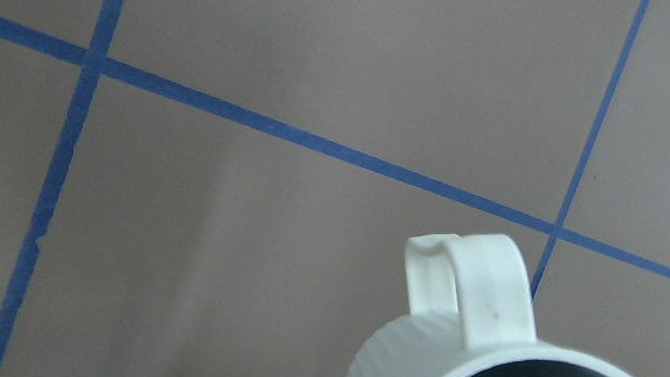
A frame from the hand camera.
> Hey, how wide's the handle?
In reality, the handle is 1.2 inches wide.
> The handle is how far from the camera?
The handle appears at a camera distance of 6.0 inches.
